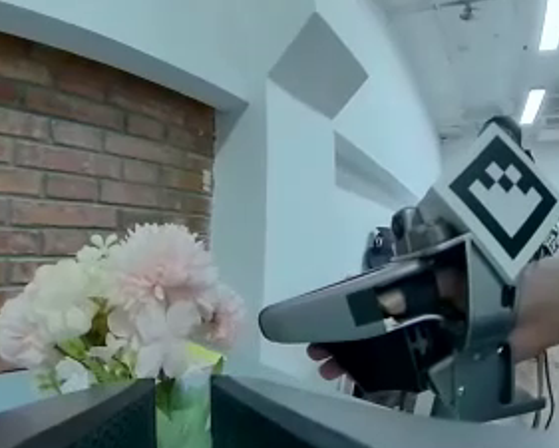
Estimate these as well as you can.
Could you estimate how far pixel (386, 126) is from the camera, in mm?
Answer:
2000 millimeters
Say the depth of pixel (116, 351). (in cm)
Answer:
11.7 centimeters
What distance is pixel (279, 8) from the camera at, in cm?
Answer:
74.8 centimeters
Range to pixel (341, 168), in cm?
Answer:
169.9 centimeters
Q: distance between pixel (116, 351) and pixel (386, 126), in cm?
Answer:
215.5 centimeters
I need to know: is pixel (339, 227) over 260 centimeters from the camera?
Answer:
Nope
